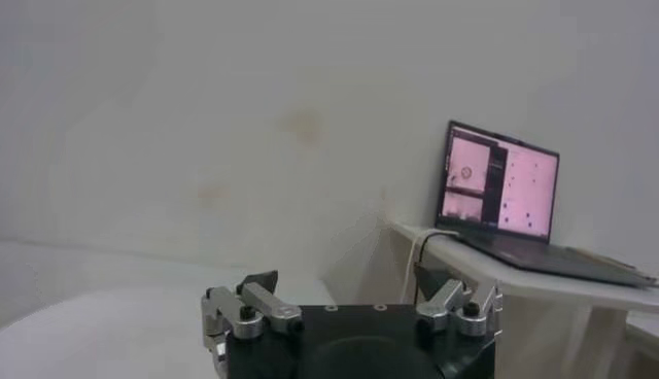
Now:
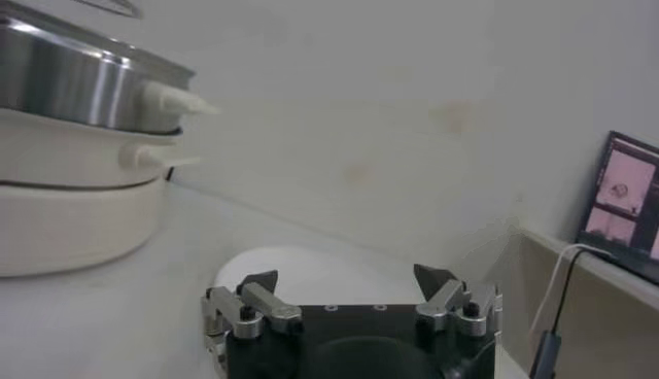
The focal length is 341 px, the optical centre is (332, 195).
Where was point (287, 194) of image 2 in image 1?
[137, 226]
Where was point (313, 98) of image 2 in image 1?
[148, 120]
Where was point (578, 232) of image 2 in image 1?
[436, 215]
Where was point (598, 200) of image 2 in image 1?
[449, 184]
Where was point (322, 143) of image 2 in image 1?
[168, 166]
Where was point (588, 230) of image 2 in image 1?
[444, 212]
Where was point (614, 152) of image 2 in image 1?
[455, 140]
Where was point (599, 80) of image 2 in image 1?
[431, 76]
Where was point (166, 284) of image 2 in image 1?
out of view
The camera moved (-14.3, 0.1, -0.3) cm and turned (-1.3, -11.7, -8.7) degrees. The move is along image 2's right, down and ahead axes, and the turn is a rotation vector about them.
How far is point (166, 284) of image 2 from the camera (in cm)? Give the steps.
In image 1: out of view, so can't triangulate
Estimated depth ≈ 36.9 cm
